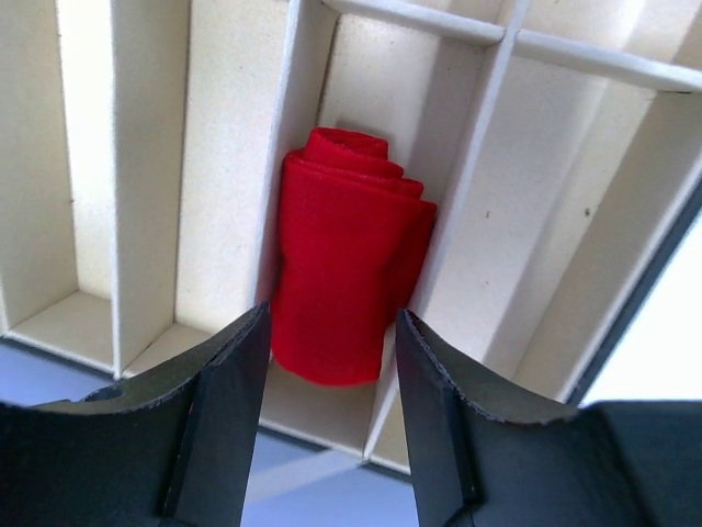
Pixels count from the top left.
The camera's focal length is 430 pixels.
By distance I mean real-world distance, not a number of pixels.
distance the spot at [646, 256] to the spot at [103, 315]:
23.1 cm
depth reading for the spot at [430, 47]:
15.0 cm
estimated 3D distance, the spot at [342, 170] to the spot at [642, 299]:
10.1 cm
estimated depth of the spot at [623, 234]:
13.9 cm
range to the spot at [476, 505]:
6.4 cm
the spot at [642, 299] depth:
13.2 cm
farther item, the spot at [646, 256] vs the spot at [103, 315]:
the spot at [103, 315]
